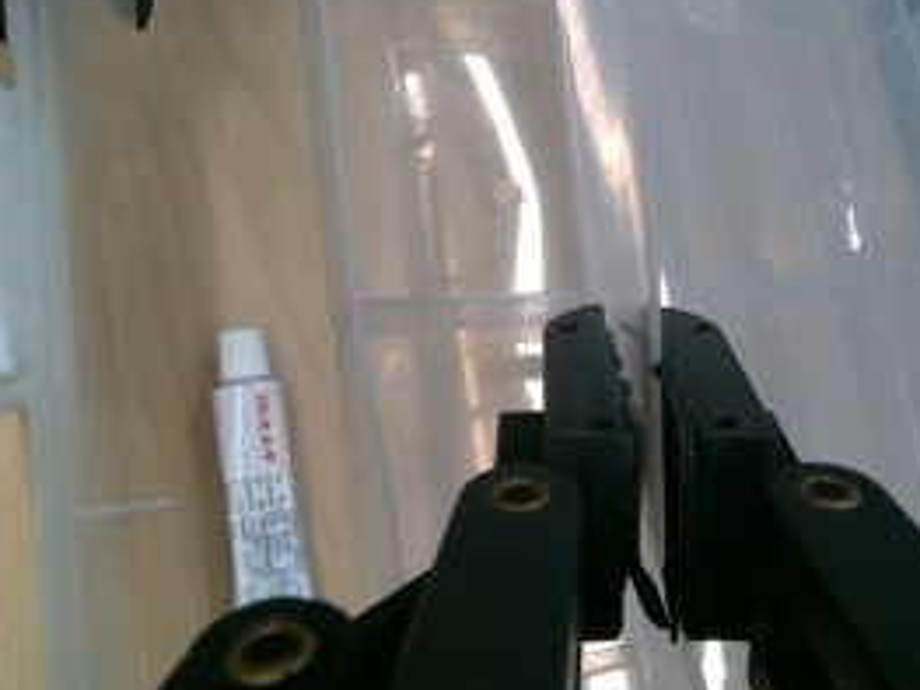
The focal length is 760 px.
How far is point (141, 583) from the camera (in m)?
0.229
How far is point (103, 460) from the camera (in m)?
0.232
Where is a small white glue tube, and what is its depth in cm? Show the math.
Position in the image: (257, 481)
Opposite edges: (220, 469), (286, 461)
Apparent span = √((286 - 220)² + (469 - 461)²) = 66 px
Real span ≈ 1.9 cm
Distance = focal length × real span / apparent span = 760 × 1.9 / 66 = 21.9 cm
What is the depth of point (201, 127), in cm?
26.7
